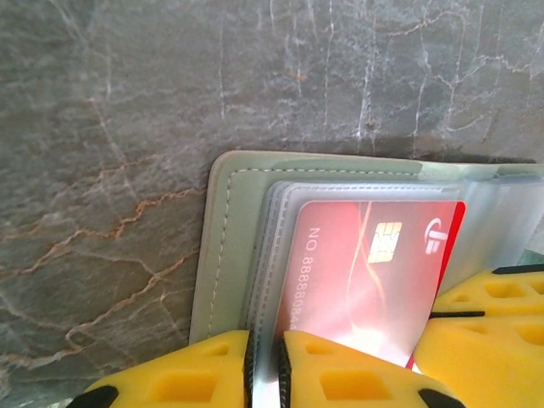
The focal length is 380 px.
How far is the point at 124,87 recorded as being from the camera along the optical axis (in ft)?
0.193

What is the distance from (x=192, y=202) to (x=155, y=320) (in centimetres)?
2.8

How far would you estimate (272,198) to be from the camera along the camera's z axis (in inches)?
3.23

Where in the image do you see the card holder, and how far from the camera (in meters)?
(231, 234), 0.081 meters

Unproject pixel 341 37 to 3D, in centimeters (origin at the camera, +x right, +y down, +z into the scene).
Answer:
(1.4, -3.5, 7.9)

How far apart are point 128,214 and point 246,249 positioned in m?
0.027

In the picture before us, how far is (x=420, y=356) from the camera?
115 millimetres

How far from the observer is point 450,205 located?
0.345 ft

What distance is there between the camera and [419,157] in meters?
0.111

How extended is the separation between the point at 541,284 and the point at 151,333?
0.119 meters

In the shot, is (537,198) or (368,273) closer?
(368,273)

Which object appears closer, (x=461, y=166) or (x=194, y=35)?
(x=194, y=35)

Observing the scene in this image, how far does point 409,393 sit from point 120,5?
75 mm

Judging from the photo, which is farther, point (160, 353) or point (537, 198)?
point (537, 198)

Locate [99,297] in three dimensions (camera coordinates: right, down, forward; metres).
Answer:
(-0.033, 0.018, 0.070)

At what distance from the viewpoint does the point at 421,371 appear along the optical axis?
0.115 m

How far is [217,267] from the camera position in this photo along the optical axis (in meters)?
0.083

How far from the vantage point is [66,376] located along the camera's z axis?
0.073 meters
